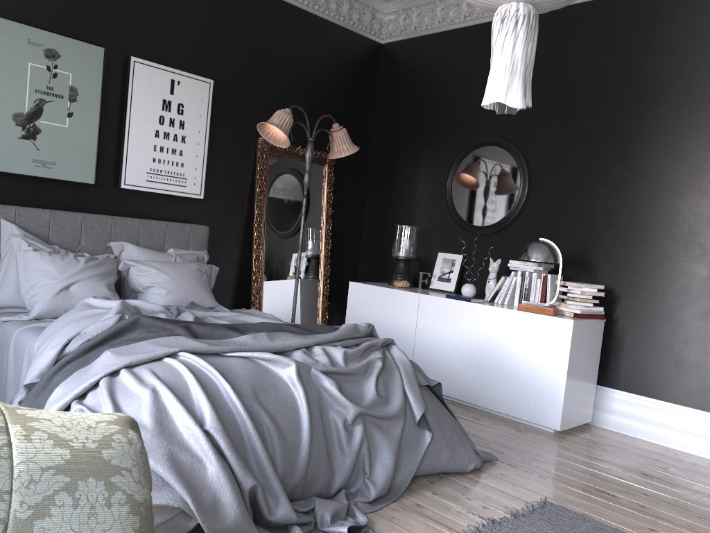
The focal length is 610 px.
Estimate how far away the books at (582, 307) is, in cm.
494.3
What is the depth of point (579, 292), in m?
4.92
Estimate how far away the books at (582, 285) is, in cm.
493.0
